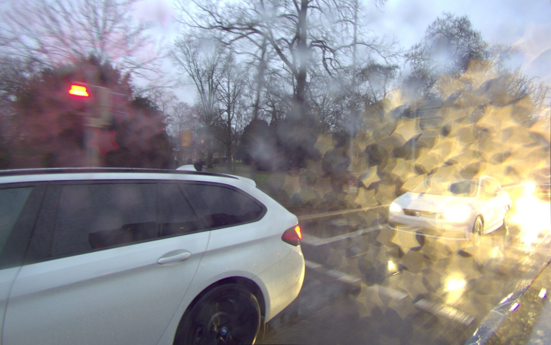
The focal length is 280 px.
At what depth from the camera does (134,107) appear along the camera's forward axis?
22.6 m

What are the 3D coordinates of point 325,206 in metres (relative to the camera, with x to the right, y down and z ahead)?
(1.84, 1.24, 9.77)

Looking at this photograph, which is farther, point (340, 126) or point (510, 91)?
point (340, 126)

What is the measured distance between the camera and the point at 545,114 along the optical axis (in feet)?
122

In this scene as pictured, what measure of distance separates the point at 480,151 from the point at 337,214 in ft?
97.3

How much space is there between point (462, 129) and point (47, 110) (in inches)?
1353

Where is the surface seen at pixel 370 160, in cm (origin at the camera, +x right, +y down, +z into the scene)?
(638, -54, 1835)

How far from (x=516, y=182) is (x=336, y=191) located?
33.0 metres

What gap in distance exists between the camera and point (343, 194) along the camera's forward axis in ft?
35.6

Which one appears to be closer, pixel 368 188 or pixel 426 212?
pixel 426 212

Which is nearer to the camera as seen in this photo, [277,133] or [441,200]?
[441,200]

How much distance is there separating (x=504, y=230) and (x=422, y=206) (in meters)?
3.01

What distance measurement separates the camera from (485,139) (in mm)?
31968

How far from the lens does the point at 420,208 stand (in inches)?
238

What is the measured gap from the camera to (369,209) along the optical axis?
11083mm

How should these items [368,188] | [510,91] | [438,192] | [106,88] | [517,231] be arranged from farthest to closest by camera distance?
[510,91]
[368,188]
[517,231]
[438,192]
[106,88]

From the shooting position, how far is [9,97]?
51.0 ft

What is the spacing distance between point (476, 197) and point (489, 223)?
2.36 feet

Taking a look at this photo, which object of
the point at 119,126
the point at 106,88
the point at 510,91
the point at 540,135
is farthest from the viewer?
the point at 540,135

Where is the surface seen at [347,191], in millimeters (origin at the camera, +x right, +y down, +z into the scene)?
(3234, 908, 12253)

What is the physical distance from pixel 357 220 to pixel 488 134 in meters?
28.6

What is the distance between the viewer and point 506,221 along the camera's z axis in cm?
742

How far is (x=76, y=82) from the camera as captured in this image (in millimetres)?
5637
